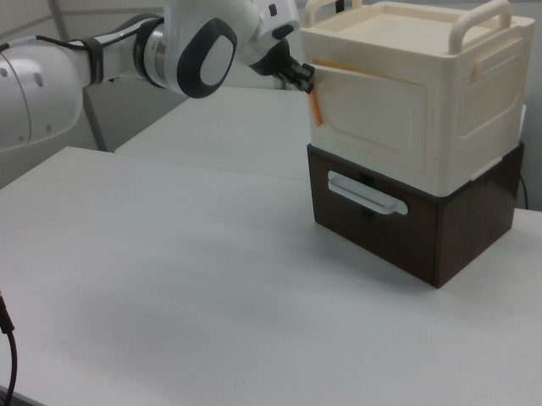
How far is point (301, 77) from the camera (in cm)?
88.2
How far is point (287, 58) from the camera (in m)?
0.85
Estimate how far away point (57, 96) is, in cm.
56.6
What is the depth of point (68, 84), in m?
0.58
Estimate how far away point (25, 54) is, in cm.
55.7
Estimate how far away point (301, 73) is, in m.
0.87
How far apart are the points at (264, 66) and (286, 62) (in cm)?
4.1
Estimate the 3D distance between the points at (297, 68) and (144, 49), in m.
0.26
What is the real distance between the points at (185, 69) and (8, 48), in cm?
22.0
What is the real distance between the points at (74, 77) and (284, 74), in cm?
39.7
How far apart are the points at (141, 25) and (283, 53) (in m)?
0.23
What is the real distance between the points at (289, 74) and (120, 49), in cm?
28.8
